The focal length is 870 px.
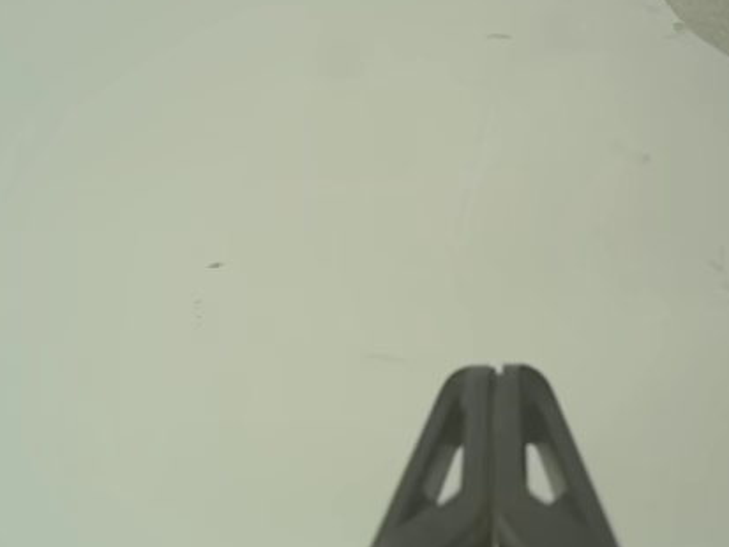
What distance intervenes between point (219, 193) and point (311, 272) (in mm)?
82

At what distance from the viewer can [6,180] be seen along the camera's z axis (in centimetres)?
64.0

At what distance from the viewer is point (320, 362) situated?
0.670m

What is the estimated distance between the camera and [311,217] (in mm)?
633

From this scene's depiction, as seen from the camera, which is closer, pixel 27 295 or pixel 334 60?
pixel 334 60

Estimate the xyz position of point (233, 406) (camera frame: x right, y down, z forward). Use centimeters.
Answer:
(-9.9, 10.5, 68.8)

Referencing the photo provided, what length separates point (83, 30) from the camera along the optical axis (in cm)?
60.2

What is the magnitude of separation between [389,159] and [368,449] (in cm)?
23.4

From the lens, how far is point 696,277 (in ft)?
2.050

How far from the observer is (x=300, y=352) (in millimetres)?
668

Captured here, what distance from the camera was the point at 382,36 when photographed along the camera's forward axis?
58.8 cm

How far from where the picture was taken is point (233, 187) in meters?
0.629

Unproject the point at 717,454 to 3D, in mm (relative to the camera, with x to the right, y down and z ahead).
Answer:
(296, 151, 676)

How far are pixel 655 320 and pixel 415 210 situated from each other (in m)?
0.203

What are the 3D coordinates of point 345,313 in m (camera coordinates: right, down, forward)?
(-0.013, 0.031, 0.656)

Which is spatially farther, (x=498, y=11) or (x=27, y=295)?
(x=27, y=295)

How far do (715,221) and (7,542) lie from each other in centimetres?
62.1

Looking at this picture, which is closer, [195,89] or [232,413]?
[195,89]

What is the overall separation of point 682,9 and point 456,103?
0.215 meters

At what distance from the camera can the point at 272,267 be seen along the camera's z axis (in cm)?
64.7

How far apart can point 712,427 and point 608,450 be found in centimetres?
9.0
